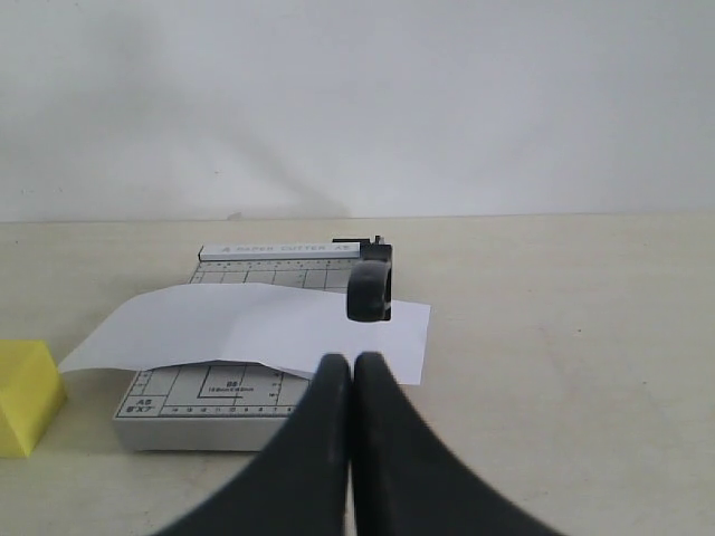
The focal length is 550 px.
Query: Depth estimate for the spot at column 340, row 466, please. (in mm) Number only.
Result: 78
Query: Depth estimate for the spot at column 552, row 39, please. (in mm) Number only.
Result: 578
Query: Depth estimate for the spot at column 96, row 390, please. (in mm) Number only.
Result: 471
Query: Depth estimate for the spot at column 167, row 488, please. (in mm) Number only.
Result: 385
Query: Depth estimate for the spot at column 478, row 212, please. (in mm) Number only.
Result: 695
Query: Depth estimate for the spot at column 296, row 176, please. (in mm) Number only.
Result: 691
